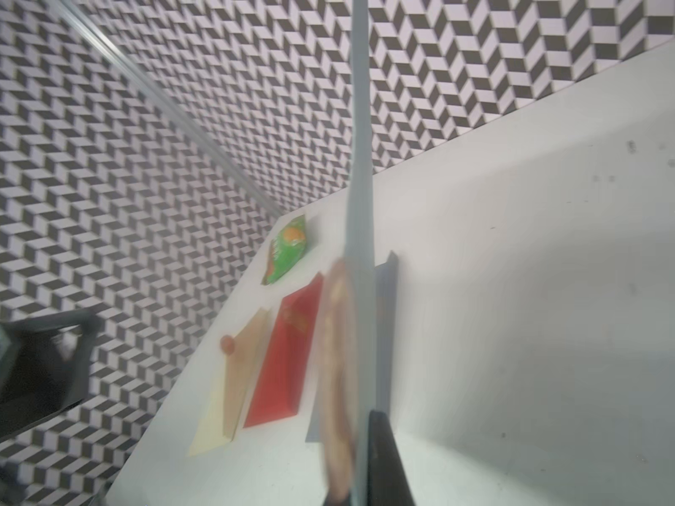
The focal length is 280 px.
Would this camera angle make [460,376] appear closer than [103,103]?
Yes

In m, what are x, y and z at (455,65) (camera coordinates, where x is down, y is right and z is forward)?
(-0.261, 0.178, 0.424)

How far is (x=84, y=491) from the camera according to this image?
1.793 ft

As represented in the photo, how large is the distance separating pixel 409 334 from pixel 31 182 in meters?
0.73

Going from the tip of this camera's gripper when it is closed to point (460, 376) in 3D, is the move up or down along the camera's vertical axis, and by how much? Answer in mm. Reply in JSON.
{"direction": "down", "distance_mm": 46}

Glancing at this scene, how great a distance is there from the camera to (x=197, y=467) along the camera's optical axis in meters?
0.40

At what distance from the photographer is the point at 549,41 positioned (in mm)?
360

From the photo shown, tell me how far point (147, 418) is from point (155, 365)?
102 mm

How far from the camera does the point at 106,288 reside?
2.026ft

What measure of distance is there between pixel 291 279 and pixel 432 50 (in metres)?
0.43

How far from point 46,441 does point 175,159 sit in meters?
0.59

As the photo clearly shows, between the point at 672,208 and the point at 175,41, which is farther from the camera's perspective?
the point at 175,41

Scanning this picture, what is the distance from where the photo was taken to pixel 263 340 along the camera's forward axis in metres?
0.48

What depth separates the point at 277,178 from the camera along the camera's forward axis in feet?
2.62

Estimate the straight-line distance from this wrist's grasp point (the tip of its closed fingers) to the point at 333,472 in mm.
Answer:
28

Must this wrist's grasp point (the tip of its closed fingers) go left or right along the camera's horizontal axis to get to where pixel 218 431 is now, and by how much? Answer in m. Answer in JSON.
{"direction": "left", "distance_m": 0.180}

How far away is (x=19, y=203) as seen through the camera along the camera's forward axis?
1.808ft

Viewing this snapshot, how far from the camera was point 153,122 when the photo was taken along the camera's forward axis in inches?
28.32

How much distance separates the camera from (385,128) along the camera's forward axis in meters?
0.54

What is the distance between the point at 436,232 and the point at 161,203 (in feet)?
2.16

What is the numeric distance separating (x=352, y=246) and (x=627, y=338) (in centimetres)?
22.3

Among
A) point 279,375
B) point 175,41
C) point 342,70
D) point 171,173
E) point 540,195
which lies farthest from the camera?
point 171,173

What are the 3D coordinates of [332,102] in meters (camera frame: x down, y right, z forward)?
(-0.269, -0.007, 0.557)

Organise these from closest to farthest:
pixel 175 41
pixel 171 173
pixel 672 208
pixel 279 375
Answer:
1. pixel 672 208
2. pixel 279 375
3. pixel 175 41
4. pixel 171 173

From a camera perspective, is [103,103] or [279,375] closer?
[279,375]

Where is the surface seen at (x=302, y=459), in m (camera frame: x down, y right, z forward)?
(0.204, -0.037, 0.292)

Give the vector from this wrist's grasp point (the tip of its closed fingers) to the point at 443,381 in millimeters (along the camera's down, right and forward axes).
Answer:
(53, 89, 149)
